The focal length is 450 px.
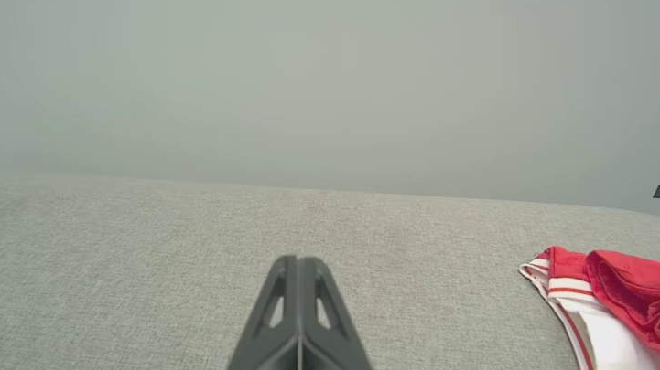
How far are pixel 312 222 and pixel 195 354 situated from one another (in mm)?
178

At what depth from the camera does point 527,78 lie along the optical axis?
2.062 ft

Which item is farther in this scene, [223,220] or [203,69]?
[203,69]

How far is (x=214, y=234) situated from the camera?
0.375m

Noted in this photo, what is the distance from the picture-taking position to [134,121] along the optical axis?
0.700 metres

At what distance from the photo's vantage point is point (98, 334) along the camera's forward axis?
263mm

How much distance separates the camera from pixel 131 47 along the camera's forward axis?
64.6 cm

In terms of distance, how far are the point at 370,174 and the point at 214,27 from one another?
0.311 m

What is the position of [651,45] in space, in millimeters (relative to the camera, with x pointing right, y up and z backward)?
(391, 170, -599)

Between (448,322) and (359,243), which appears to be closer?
(448,322)

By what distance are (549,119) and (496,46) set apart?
0.424ft

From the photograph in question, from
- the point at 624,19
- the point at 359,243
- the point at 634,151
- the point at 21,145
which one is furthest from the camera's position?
the point at 21,145

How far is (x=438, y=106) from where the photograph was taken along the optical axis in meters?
0.655

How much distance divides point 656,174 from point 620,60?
18.3cm

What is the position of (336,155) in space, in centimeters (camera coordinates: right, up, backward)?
(0.8, 4.4, -70.1)

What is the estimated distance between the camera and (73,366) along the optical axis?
24.1 centimetres

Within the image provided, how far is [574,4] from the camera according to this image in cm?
58.4

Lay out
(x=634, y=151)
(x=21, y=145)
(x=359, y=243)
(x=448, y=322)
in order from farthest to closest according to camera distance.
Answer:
(x=21, y=145) > (x=634, y=151) > (x=359, y=243) > (x=448, y=322)

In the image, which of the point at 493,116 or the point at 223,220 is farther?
the point at 493,116

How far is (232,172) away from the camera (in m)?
0.728

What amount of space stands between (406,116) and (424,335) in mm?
427

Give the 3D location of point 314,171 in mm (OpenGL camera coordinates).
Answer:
(-26, 21, -716)

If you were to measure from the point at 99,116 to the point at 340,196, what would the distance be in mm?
463
